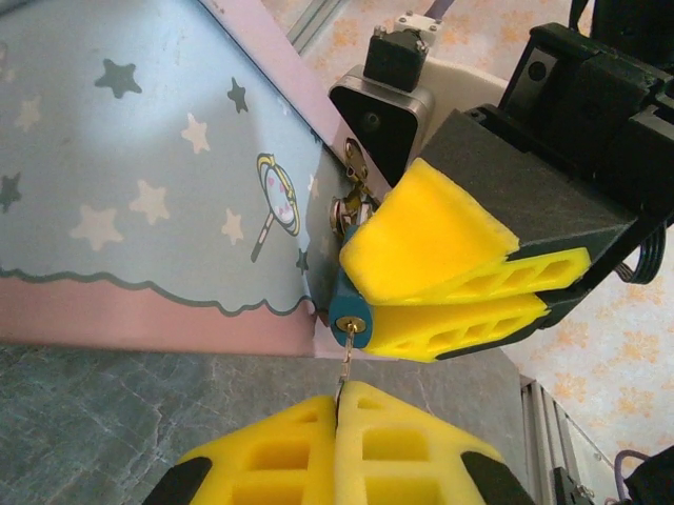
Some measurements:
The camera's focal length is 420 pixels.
What's the depth of the padlock at pixel (348, 311) in this frame? Use a full sentence. -> The estimated depth of the padlock at pixel (348, 311) from the camera is 101 millimetres.
Work out how far pixel (522, 169) is from the pastel tin at pixel (149, 189). Use a full sentence. -> In the real scene, pixel (522, 169) and the pastel tin at pixel (149, 189) are separated by 89 millimetres, point to point.
please estimate depth for pixel (608, 296)
Use a full sentence. -> From the viewpoint of this photo, pixel (608, 296) is 641 millimetres away.
